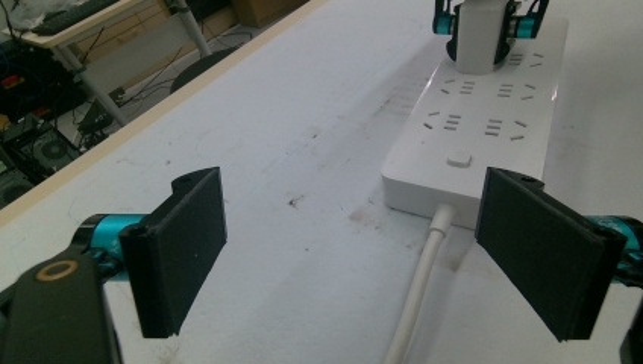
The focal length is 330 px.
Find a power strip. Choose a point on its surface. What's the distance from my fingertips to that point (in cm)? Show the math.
Where the fingertips would meet: pixel (349, 203), depth ≈ 11.4 cm
Power strip: pixel (478, 125), depth ≈ 21.4 cm
Ahead = object depth - fingertip depth = 21.4 - 11.4 = 10.0 cm
Right of the fingertips ≈ 9.2 cm
Down from the fingertips ≈ -4.5 cm
Total distance = √(ahead² + right² + down²) = √(10.0² + 9.2² + (-4.5)²) = 14.3 cm
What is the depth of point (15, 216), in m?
0.34
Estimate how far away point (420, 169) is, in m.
0.20
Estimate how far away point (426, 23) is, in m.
0.40
